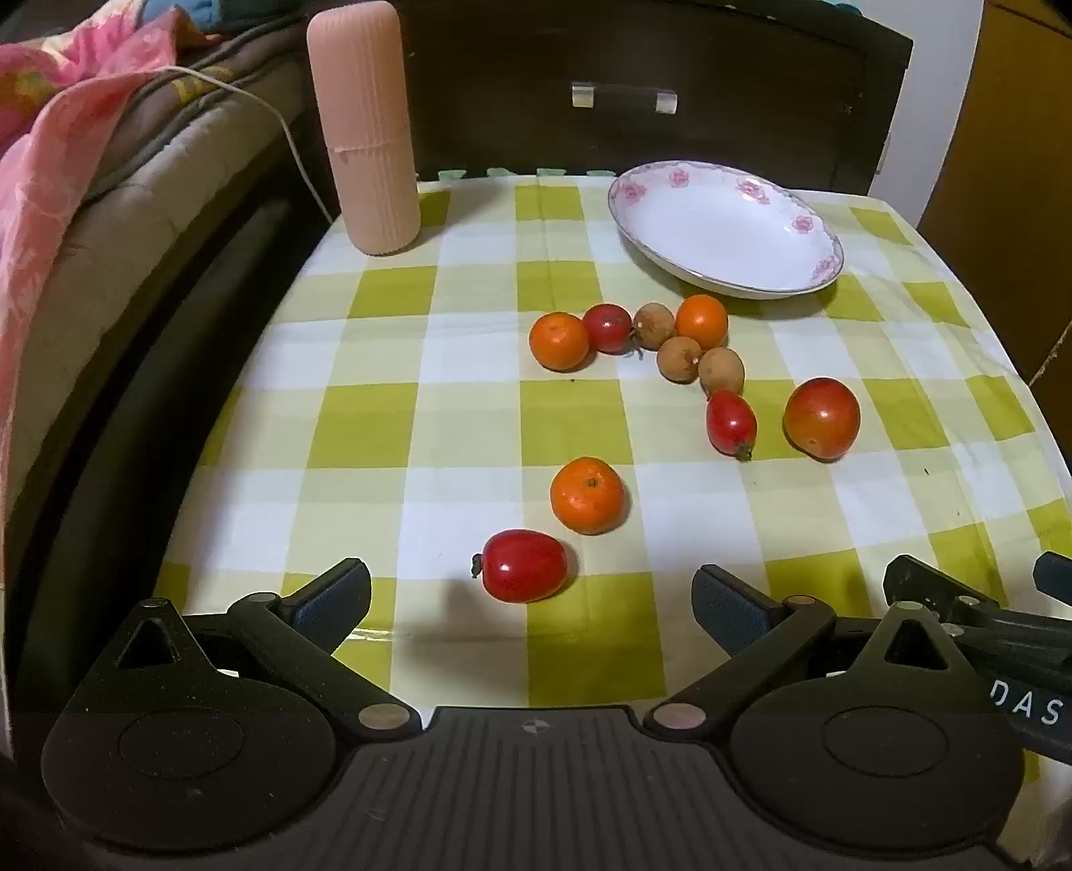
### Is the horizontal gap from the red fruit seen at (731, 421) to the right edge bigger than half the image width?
no

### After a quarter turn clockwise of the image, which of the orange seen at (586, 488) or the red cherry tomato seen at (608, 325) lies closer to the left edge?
the orange

